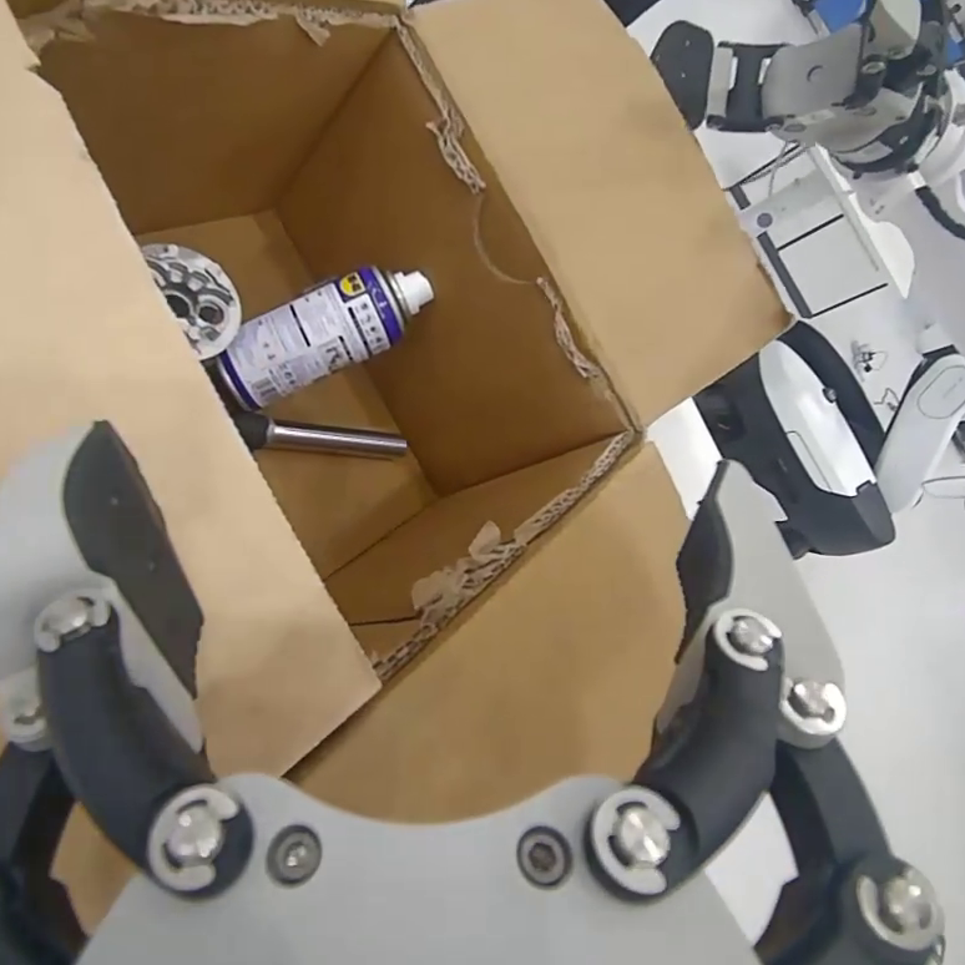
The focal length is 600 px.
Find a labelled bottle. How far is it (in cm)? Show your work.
Location: (348, 319)
Edge pixels: (305, 294), (340, 369)
Span in pixels = √((340 − 305)² + (369 − 294)²) = 83 px
Physical span ≈ 4.1 cm
Depth = focal length × physical span / span in pixels = 600 × 4.1 / 83 = 29.6 cm
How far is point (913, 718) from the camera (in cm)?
244.3
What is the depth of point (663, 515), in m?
0.276
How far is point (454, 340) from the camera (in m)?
0.329
